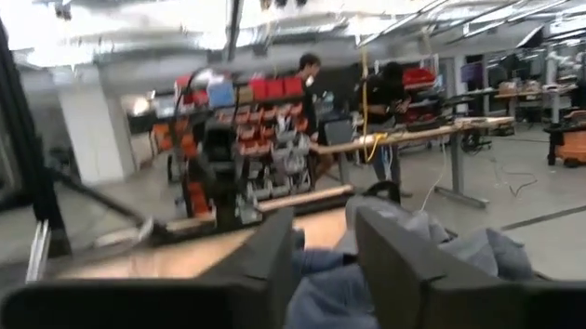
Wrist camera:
(1) How far away does the spot at [503, 12] sit from the point where this was shot?
Solution: That's 4.55 m.
(2) Along the viewing direction, how far away is the spot at [474, 255]?
Solution: Maybe 0.35 m.
(3) Is it the spot at [500, 246] or the spot at [469, 213] that's farther from the camera?
Solution: The spot at [469, 213], it's more distant.
(4) What distance is there between the spot at [231, 96] and the spot at [474, 255]?
Solution: ~2.10 m
(5) Camera distance of the spot at [69, 84]?
Solution: Looks like 4.12 m.
